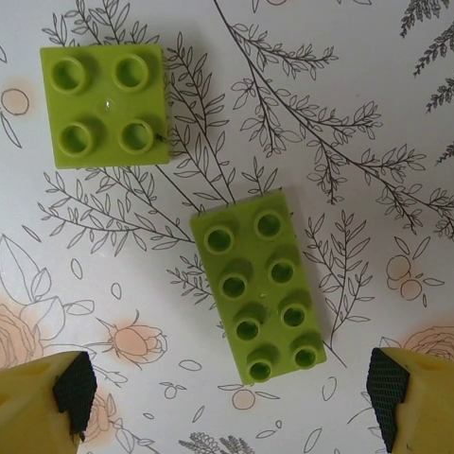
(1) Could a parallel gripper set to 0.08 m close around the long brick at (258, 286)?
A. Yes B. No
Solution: A
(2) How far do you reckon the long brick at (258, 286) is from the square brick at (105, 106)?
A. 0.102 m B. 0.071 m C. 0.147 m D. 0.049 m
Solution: B
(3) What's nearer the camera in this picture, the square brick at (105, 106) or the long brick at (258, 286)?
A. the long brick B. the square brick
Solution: B
